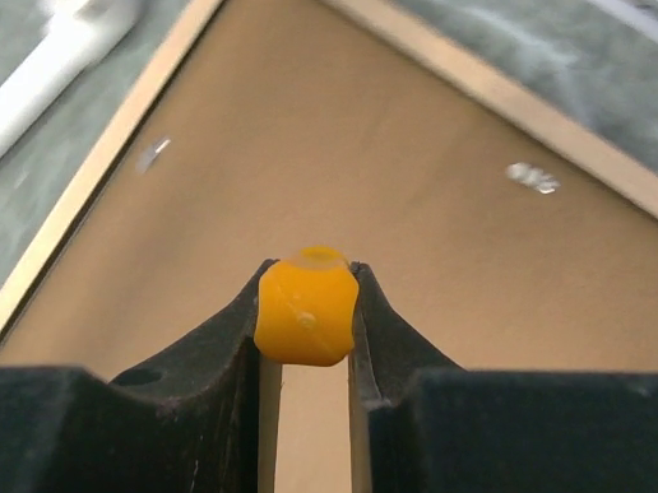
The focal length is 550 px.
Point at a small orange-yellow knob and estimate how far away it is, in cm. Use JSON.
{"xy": [307, 288], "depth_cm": 9.5}
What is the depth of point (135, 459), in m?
0.045
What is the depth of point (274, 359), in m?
0.094
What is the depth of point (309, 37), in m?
0.291
